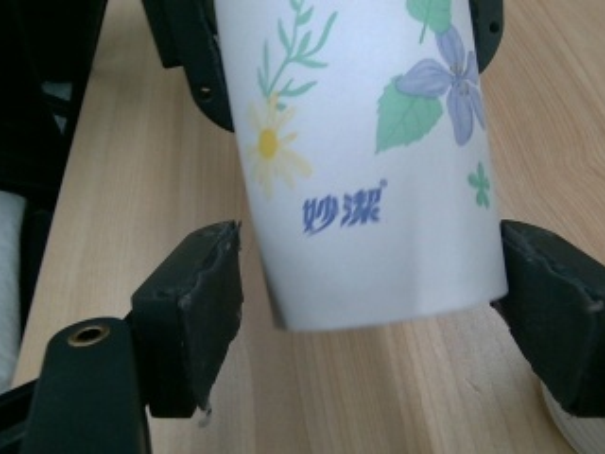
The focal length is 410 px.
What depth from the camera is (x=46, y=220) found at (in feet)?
1.108

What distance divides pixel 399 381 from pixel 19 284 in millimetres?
232

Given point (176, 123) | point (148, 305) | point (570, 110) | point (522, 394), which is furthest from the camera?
point (176, 123)

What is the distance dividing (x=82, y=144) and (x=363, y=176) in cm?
27.6

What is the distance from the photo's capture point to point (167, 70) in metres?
0.321

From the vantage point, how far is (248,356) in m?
0.187

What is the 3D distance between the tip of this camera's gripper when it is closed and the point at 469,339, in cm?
9.0

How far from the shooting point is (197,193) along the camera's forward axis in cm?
24.6

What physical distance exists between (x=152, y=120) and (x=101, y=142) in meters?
0.037

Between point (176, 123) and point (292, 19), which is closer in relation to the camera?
point (292, 19)

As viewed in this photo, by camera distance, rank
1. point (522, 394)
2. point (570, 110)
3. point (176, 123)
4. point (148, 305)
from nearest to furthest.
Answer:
point (148, 305) → point (522, 394) → point (570, 110) → point (176, 123)

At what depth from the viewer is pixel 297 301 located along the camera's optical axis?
82 millimetres

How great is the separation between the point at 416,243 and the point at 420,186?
11mm

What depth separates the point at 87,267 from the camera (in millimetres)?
234

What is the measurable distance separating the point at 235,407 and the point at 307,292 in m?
0.119

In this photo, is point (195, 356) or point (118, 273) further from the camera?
point (118, 273)

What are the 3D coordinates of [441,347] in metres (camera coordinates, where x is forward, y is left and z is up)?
(0.171, -0.060, -0.051)

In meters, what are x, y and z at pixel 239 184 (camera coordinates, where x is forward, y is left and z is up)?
(0.244, 0.036, 0.025)

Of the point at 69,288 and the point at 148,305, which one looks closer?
the point at 148,305

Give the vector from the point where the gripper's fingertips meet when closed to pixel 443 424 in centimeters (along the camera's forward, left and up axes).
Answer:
(4.4, -3.7, -7.1)

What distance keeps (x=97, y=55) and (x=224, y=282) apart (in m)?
0.349

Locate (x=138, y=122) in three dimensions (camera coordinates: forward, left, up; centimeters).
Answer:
(29.4, 11.3, 7.3)

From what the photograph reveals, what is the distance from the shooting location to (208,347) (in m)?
0.074

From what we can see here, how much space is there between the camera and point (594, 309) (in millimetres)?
60

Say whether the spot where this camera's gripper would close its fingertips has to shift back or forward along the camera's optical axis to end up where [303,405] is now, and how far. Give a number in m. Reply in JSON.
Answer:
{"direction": "forward", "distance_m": 0.059}

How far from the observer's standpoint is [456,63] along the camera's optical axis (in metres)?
0.072

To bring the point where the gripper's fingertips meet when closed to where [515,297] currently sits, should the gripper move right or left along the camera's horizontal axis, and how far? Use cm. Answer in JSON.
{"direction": "right", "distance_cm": 2.5}
